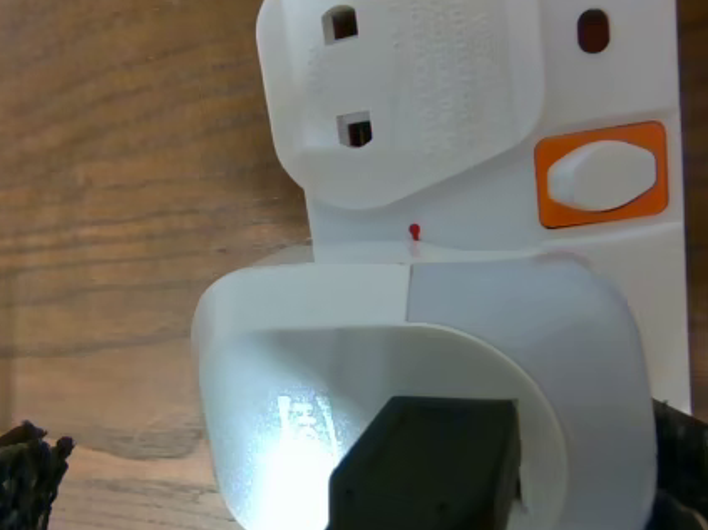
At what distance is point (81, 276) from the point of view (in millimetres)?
159

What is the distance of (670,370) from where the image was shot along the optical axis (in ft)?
0.328

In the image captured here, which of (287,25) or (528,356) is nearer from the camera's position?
(528,356)

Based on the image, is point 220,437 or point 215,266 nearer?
point 220,437

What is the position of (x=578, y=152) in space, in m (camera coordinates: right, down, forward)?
(0.036, -0.018, 0.091)

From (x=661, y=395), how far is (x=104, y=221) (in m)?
0.141

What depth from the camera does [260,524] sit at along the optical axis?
9.3cm

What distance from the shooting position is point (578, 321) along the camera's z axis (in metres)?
0.072

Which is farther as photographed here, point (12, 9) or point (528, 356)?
point (12, 9)

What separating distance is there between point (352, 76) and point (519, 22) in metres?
0.028

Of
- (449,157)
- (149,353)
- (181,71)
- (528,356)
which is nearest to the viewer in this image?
(528,356)

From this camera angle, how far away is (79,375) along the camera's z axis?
169 millimetres

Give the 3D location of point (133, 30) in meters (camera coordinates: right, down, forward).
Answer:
(-0.058, -0.061, 0.136)

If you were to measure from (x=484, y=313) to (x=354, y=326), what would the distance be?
0.017 meters

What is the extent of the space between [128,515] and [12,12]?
162mm

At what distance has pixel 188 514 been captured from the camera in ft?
0.556

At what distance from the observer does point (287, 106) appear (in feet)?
0.327

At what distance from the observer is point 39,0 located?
0.141 metres

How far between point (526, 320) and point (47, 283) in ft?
0.493

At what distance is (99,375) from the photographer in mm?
166

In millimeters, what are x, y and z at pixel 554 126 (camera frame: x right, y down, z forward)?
(32, -22, 90)

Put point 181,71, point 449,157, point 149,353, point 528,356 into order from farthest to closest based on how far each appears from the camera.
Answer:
point 149,353
point 181,71
point 449,157
point 528,356

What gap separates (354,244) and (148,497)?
0.124 meters
